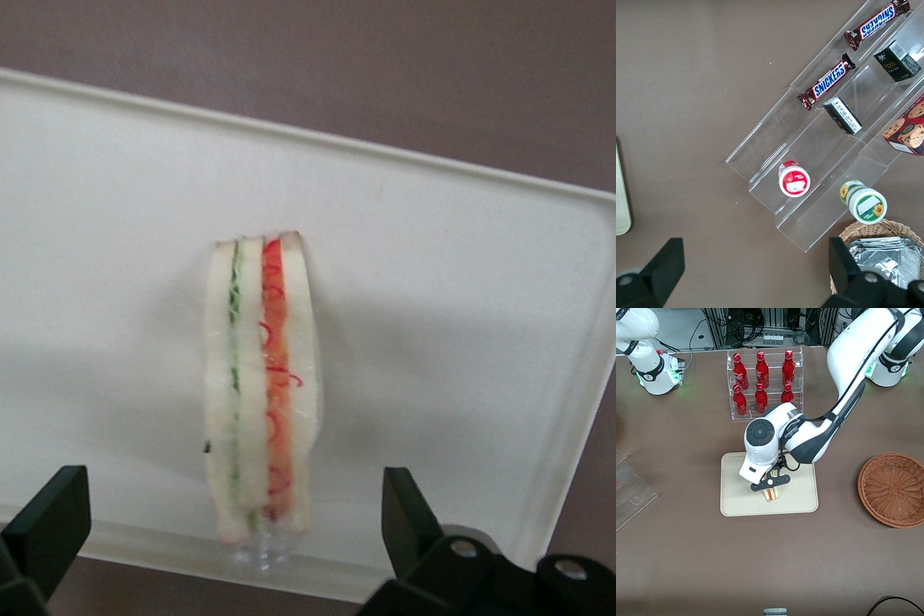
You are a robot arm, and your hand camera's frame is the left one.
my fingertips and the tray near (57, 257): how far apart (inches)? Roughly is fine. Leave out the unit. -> 7
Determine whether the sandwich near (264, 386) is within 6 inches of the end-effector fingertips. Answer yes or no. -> Yes
